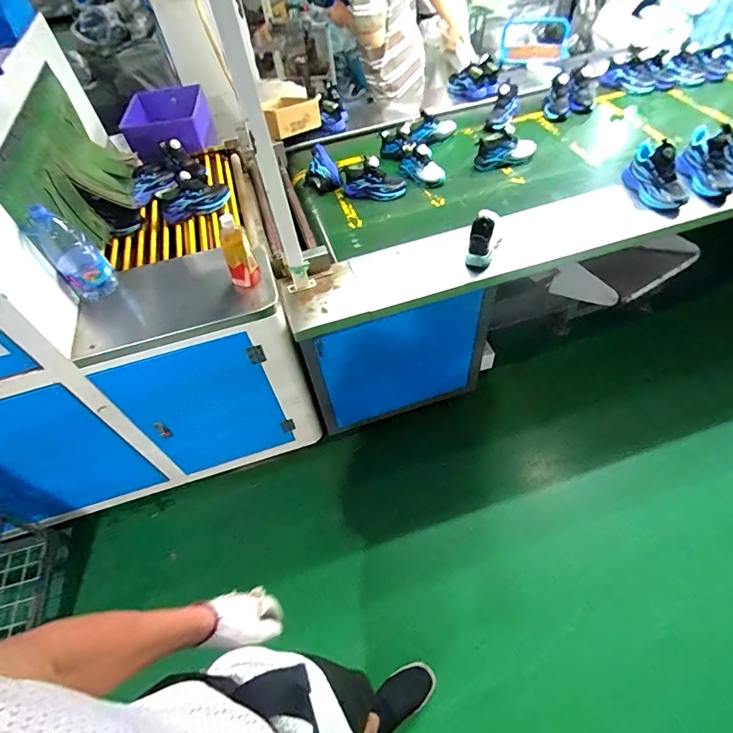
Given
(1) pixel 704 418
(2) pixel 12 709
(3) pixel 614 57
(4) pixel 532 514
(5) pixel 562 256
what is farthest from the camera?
(3) pixel 614 57

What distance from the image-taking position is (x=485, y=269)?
1.194 m

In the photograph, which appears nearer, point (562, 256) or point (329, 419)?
point (562, 256)

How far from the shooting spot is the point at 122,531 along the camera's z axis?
1536 millimetres

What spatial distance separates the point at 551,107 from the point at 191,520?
2.112m

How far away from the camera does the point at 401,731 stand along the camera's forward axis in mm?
1130

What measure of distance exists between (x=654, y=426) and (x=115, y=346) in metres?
1.798

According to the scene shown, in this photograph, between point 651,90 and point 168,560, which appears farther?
point 651,90

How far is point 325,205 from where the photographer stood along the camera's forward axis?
1.502m

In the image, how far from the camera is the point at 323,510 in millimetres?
1514

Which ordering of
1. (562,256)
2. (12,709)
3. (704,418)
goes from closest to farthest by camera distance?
(12,709) → (562,256) → (704,418)

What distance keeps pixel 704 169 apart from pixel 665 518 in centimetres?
112.7

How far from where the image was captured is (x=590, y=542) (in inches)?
54.94

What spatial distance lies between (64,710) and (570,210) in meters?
1.498

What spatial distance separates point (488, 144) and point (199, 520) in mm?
1669

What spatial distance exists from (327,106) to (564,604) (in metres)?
1.921

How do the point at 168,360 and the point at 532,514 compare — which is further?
the point at 532,514

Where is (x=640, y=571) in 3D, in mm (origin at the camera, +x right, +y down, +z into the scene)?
(872, 653, 1356)

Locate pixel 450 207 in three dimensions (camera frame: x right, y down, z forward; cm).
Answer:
(28.5, -54.5, 145.4)

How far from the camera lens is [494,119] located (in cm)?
171.1

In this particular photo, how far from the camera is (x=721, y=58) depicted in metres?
1.824

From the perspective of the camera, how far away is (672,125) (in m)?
1.629

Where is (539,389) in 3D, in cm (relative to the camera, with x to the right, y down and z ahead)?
(68.9, 9.1, 169.7)
